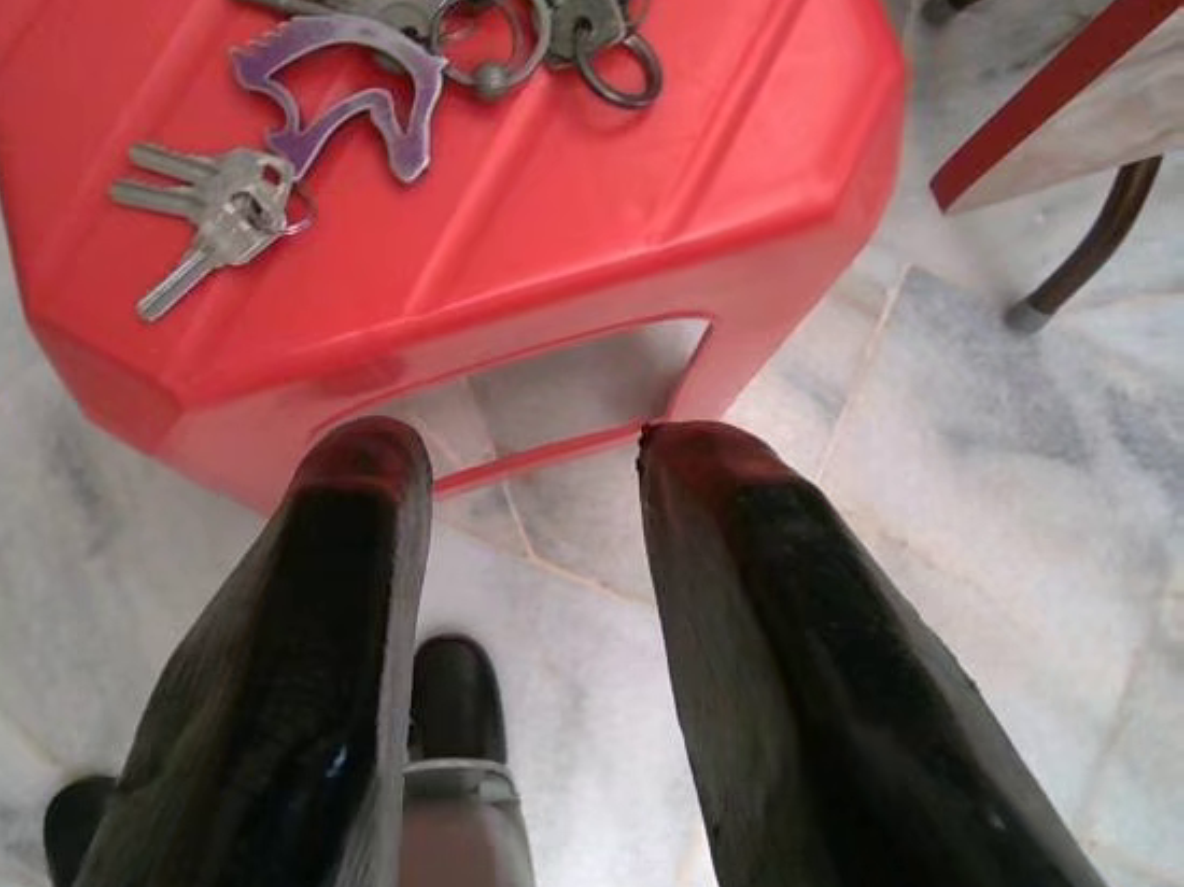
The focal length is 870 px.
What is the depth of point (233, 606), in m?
0.063
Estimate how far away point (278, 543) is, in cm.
6.6
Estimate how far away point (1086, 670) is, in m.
0.646
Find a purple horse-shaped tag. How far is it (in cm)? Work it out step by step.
Position in the image: (345, 87)
Edge pixels: (266, 94), (438, 101)
Apparent span = sqrt((438 - 266)**2 + (101 - 94)**2) = 172 px
Physical span ~ 4.7 cm
Distance from the camera = focal length * physical span / apparent span = 870 * 4.7 / 172 = 23.8 cm
